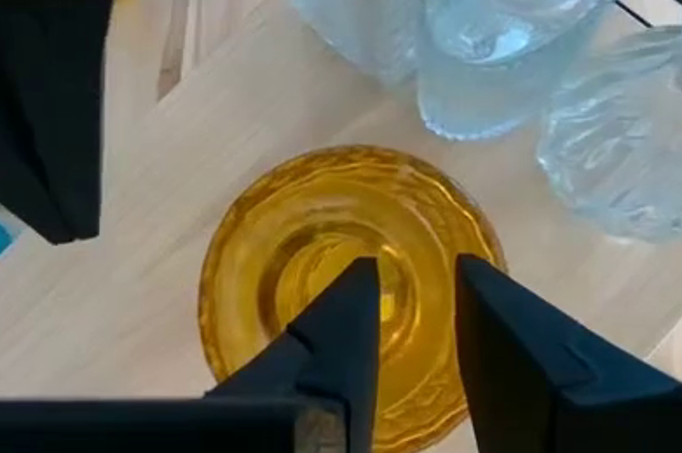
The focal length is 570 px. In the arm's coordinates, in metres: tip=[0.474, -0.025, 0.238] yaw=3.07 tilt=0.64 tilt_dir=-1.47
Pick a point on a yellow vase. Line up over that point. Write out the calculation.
Yellow vase: pixel (299, 239)
Spot straight below the gripper: (418, 282)
Error right in the image ≈ -0.026 m
Error up in the image ≈ 0.009 m
Image right, in the arm's axes = (cos(yaw), sin(yaw)) = (cos(3.07), sin(3.07)) = (-0.997, 0.072)
Image up, in the arm's axes = (-sin(yaw), cos(yaw)) = (-0.072, -0.997)
Move = error right * image right + error up * image up = -0.026 * (-0.997, 0.072) + 0.009 * (-0.072, -0.997) = (0.025, -0.011) m
New position = tip + move = (0.474, -0.025) + (0.025, -0.011) = (0.499, -0.036) m
Length of the move = sqrt(0.025^2 + (-0.011)^2) = 0.027 m
Lined up before the move (within 0.02 m)? 0.027 >= 0.02, so no
